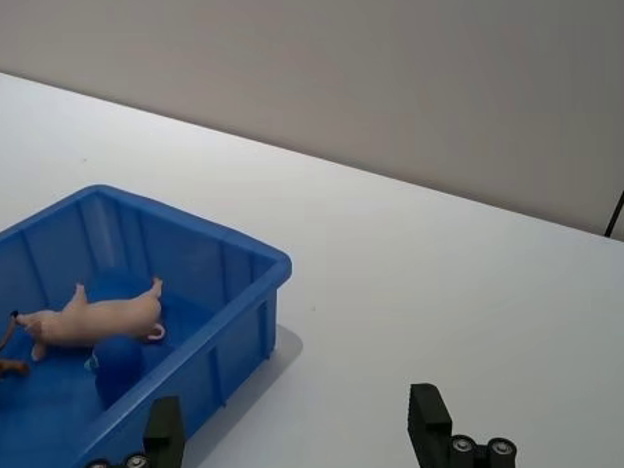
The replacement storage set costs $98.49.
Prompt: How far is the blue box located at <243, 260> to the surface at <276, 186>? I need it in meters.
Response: around 0.204 m

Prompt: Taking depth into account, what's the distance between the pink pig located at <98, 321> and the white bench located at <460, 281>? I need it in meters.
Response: around 0.269 m

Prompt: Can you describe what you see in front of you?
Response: A blue plastic bin holding a toy pig, a dark blue object and part of a brown item sits on a white surface, with two dark gripper fingers at the bottom of the view.

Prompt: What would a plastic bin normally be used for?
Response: It is normally used for storing or carrying things.

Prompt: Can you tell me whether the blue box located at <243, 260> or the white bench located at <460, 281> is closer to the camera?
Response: the blue box

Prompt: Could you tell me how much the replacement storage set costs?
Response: $98.49

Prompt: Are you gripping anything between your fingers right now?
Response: No, my gripper is open with nothing between its fingers.

